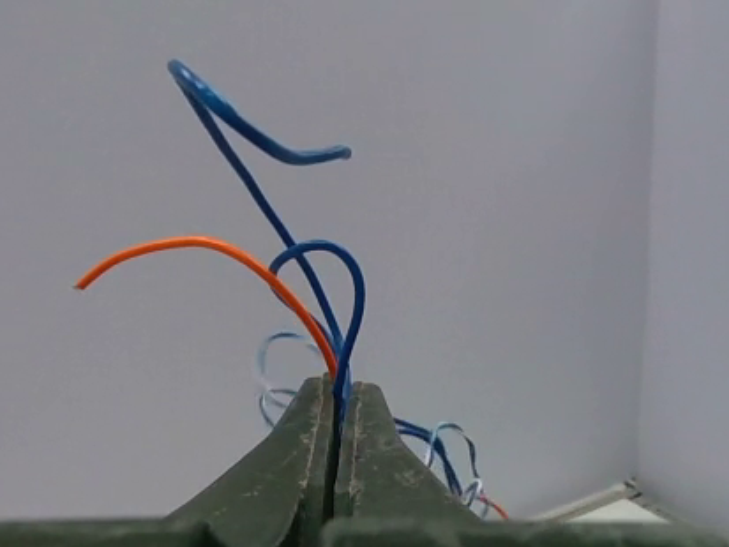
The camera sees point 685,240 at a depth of 100.1 centimeters.
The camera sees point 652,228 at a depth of 105.2 centimeters.
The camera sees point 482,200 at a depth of 89.5 centimeters.
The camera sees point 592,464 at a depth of 109.6 centimeters.
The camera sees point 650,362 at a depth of 109.1 centimeters.
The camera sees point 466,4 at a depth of 82.9 centimeters.
